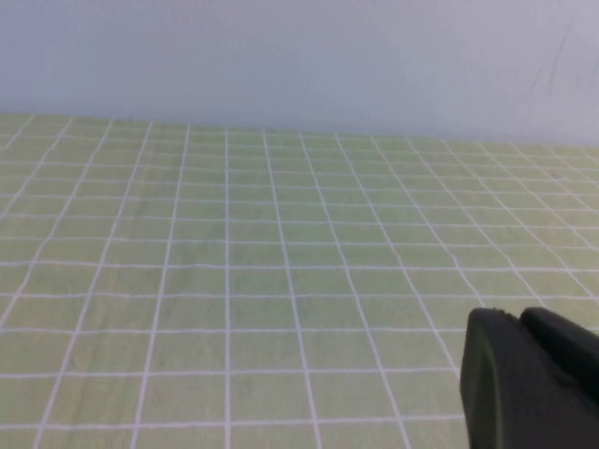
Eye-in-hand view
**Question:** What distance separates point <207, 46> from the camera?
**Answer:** It's about 27.5 in away.

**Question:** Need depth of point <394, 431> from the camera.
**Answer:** It's 12.5 in away.

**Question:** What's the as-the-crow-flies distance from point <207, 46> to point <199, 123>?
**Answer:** My estimate is 4.0 in.

